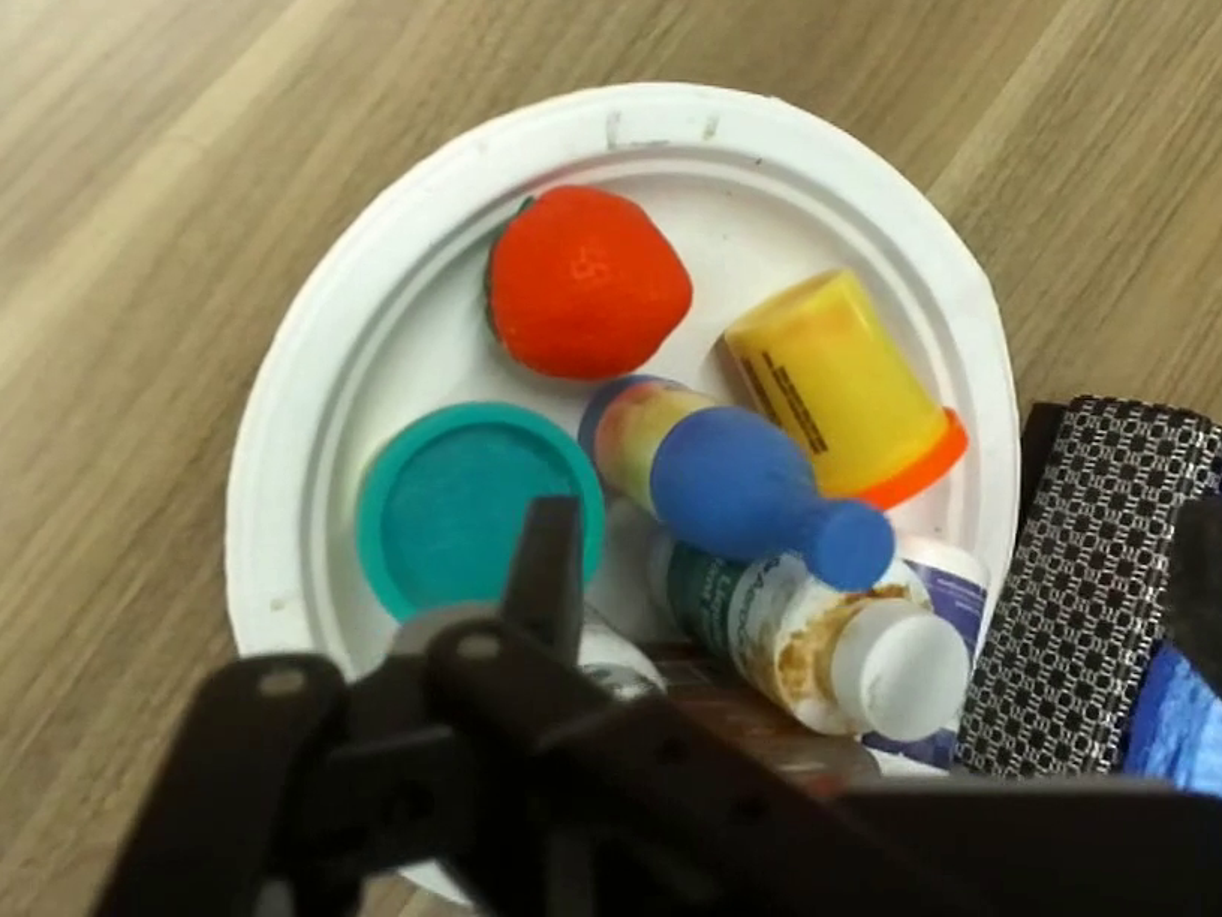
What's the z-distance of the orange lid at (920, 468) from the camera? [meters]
0.272 m
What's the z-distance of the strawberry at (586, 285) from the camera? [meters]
0.240 m
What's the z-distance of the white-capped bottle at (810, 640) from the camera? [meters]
0.229 m
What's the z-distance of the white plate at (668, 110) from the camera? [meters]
0.267 m
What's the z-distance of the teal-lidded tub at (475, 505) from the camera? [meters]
0.223 m
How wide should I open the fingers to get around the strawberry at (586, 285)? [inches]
1.7 in
